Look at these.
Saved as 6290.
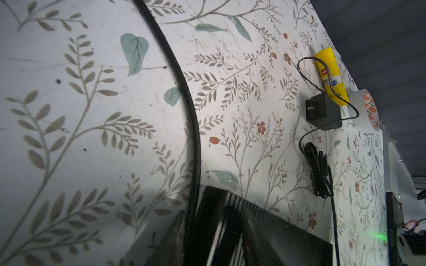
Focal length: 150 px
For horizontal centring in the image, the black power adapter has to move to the left.
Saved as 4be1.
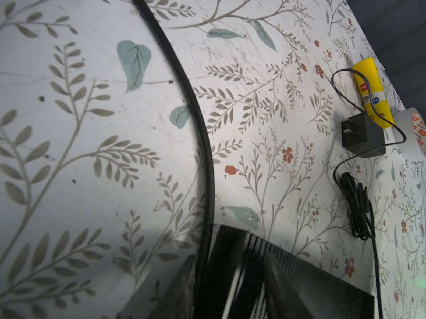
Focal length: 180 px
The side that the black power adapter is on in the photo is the right.
